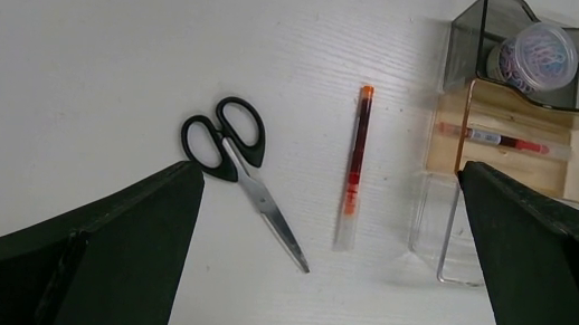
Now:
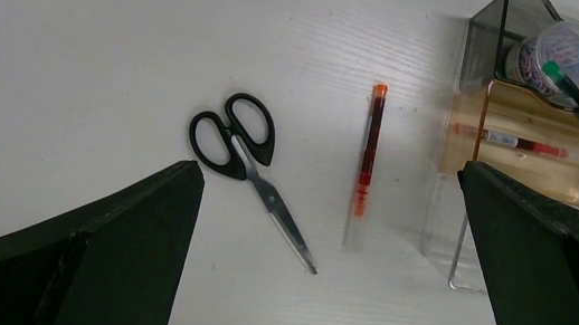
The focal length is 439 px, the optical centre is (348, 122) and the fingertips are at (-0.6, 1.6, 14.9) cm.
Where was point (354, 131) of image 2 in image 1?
[342, 132]
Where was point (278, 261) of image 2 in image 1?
[271, 261]
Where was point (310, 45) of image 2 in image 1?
[298, 49]
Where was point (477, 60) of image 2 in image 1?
[460, 61]
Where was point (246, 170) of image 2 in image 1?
[237, 172]
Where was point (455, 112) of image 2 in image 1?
[439, 111]
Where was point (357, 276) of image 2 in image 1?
[348, 273]
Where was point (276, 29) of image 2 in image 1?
[264, 34]
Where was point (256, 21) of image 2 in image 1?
[244, 27]
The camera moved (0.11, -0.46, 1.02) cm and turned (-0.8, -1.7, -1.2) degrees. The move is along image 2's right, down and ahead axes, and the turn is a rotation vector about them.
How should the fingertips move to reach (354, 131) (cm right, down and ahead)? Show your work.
In image 1: (342, 132)
Lens distortion: small
With the camera's turn undone = (342, 132) rotated by (0.8, 1.7, 1.2) degrees = (355, 126)
Disparity in y = 126 - 131 = -5 px, too small to triangulate
Depth by eye ≈ 36.8 cm
Right of the camera = (x - centre x) × depth / focal length = (354 - 348) × 36.8 / 439 = 0.5 cm
Down from the camera = (y - centre y) × depth / focal length = (131 - 122) × 36.8 / 439 = 0.8 cm
Offset = (right, down, depth) - fingertips = (0.5, 0.8, 36.8) - (-0.6, 1.6, 14.9) = (1.1, -0.8, 21.9) cm
If I closed now, would that point be between the fingertips? no
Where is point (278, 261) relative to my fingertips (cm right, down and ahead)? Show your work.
In image 1: (271, 261)
Lens distortion: small
With the camera's turn undone = (271, 261) rotated by (0.8, 1.7, 1.2) degrees = (282, 252)
Disparity in y = 252 - 261 = -9 px, too small to triangulate
Depth by eye ≈ 34.8 cm
Right of the camera = (x - centre x) × depth / focal length = (278 - 348) × 34.8 / 439 = -5.5 cm
Down from the camera = (y - centre y) × depth / focal length = (261 - 122) × 34.8 / 439 = 11.0 cm
Offset = (right, down, depth) - fingertips = (-5.5, 11.0, 34.8) - (-0.6, 1.6, 14.9) = (-4.9, 9.4, 19.9) cm
If I closed now, would that point be between the fingertips? no
